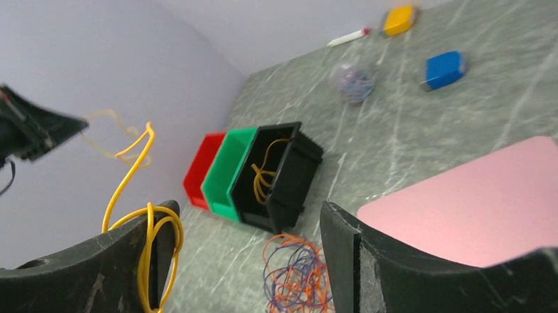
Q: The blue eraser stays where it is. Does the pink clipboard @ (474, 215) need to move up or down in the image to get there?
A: up
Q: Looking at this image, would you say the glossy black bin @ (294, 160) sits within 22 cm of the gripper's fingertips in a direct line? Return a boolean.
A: False
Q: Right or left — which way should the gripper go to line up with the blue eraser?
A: right
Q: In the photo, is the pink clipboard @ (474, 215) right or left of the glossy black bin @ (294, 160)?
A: right
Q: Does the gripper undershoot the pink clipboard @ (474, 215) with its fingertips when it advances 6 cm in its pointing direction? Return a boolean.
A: True
